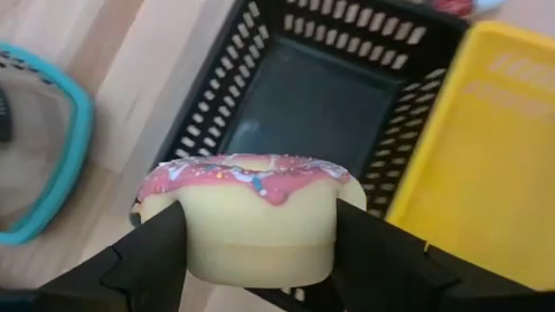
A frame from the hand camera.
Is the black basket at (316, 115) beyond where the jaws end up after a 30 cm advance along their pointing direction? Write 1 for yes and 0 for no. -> 0
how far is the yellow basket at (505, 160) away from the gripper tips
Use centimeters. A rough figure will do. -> Looks like 18 cm.
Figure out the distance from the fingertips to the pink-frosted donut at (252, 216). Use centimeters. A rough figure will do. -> My estimate: 2 cm.
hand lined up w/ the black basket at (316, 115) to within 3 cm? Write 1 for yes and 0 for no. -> 0
